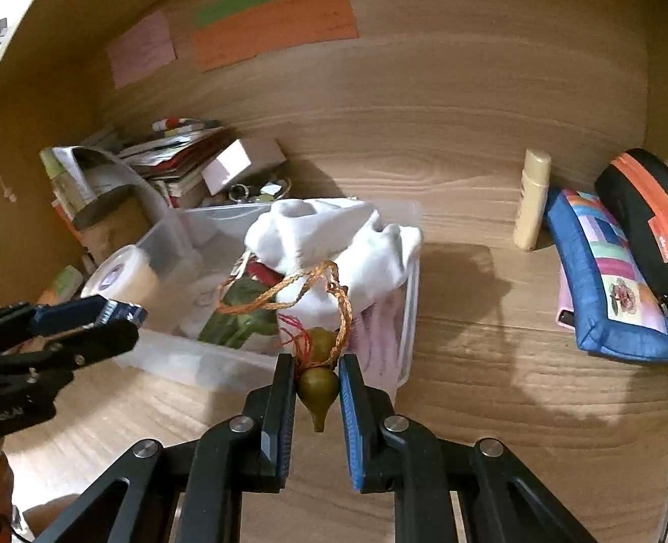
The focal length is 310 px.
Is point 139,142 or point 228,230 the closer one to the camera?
point 228,230

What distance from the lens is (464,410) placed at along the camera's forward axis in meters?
0.175

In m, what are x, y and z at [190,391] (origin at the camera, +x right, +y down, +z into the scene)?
(-0.111, 0.093, 0.213)

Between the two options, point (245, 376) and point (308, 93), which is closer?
point (245, 376)

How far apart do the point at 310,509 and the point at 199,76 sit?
451 millimetres

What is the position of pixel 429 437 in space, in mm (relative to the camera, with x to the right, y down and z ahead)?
(26, 42, 70)

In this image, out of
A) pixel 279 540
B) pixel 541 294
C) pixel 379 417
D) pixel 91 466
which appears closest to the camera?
pixel 379 417

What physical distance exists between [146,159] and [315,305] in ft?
0.889

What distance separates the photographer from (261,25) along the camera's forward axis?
0.255m

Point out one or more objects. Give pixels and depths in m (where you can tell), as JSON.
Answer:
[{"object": "orange braided cord", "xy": [279, 290]}, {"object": "small green gourd charm", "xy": [317, 390], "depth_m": 0.104}, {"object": "blue patchwork pouch", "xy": [616, 281]}, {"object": "white cloth", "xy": [339, 240], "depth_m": 0.183}, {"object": "cream tube", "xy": [531, 200], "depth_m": 0.243}]

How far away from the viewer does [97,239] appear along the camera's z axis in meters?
0.273

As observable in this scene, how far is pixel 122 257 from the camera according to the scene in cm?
20.8

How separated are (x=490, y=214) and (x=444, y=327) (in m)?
0.168

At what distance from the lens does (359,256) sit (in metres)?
0.176

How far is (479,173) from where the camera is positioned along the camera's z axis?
0.297 m

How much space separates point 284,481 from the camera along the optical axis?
6.4 centimetres

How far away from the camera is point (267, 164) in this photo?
1.091 feet

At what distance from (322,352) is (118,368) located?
24.4 cm
